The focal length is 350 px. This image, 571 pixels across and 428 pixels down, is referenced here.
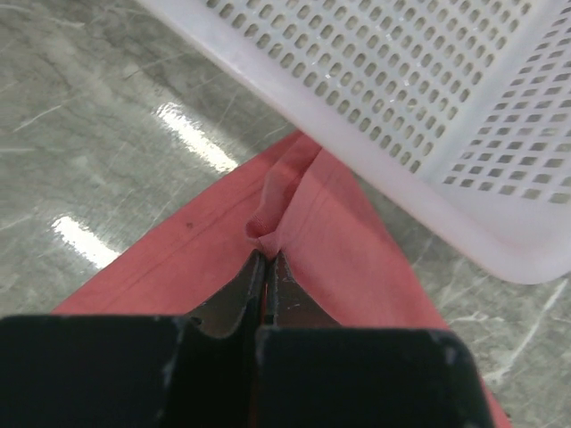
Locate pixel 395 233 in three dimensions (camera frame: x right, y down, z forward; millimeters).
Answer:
(81, 12, 254)

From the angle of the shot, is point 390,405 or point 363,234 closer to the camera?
point 390,405

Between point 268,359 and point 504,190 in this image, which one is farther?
point 504,190

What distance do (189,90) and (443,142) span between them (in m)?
0.18

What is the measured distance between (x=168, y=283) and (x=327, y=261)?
0.346ft

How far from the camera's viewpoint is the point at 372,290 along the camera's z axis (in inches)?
9.64

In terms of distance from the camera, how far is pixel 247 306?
87 mm

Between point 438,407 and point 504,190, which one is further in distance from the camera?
point 504,190

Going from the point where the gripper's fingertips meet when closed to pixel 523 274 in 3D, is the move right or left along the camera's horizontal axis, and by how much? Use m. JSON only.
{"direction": "right", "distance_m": 0.109}

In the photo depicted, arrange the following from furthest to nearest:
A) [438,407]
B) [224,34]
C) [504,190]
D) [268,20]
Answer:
[268,20] → [504,190] → [224,34] → [438,407]

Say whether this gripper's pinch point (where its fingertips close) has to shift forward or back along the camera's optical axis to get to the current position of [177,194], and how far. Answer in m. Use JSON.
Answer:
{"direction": "forward", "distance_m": 0.076}

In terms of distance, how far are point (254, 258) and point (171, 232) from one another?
11.2 cm

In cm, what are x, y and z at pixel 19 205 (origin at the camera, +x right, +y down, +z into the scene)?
(-16.1, -0.7, 21.0)

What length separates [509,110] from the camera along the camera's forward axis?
0.743 ft

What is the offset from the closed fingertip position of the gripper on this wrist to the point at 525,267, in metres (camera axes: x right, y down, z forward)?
(0.111, 0.004, 0.001)

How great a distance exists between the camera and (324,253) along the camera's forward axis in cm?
23.4

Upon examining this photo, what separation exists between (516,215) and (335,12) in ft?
0.55

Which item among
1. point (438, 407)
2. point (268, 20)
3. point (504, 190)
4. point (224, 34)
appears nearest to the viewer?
point (438, 407)

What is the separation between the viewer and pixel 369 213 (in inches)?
9.63

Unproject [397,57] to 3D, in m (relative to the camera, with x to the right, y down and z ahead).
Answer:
(0.078, -0.109, 0.238)

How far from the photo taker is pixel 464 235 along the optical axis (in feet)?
0.48

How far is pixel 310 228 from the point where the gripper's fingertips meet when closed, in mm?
85

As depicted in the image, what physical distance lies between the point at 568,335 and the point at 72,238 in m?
0.39

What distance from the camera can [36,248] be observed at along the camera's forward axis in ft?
0.70

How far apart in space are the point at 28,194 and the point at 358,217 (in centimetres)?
20.9

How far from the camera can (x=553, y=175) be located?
0.18 m

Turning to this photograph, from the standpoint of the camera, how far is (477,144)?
234 millimetres
